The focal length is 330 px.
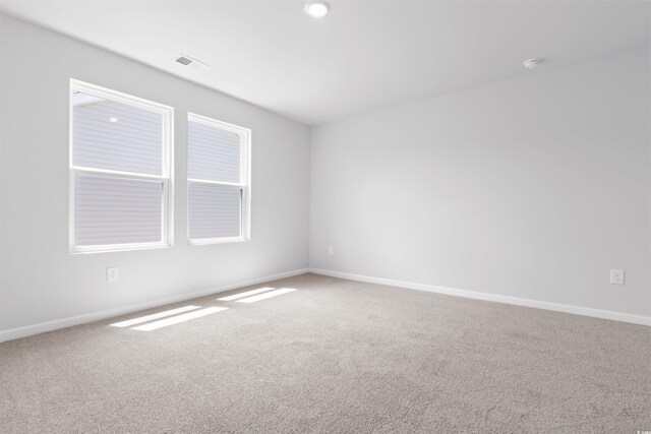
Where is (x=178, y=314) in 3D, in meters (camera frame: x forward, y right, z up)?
(3.17, -1.42, -0.94)

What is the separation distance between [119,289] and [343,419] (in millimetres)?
2589

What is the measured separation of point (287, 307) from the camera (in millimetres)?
3439

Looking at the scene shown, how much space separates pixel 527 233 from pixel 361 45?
2.58m

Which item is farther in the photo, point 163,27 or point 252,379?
point 163,27

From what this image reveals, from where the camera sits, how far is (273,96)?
4.12 metres

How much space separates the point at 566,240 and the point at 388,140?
2.39 metres

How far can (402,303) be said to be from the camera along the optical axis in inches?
143

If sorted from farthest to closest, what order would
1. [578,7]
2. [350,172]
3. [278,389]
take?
[350,172] > [578,7] > [278,389]

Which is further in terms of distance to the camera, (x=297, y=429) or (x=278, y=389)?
(x=278, y=389)

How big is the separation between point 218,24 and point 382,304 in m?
3.05

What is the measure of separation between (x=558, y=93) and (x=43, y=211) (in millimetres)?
4859

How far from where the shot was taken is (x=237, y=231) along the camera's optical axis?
4410 millimetres

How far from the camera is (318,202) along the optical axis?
5.33 meters

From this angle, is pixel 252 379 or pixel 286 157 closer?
pixel 252 379

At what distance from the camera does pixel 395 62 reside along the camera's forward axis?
10.6 ft

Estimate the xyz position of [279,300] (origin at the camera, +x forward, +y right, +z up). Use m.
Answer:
(3.71, -0.52, -0.95)

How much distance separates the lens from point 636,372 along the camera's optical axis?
2031mm

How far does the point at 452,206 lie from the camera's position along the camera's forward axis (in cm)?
403

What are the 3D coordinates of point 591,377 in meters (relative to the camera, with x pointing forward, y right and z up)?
(1.96, 1.59, -0.96)

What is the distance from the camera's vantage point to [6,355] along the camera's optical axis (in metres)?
2.23

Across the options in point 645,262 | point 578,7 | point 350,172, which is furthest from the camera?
point 350,172

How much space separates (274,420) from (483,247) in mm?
3122
